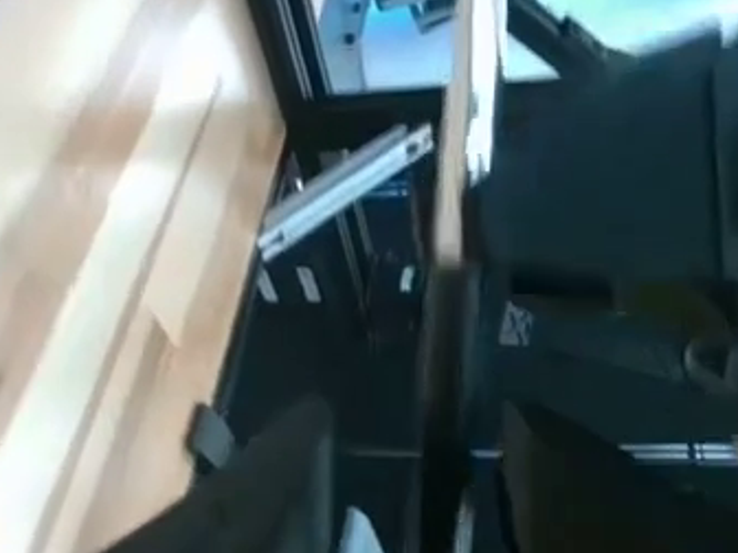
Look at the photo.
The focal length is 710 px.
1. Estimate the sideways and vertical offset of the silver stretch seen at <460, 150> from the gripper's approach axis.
Right 0.004 m, then up 0.042 m
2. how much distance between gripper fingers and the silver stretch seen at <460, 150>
About 0.043 m
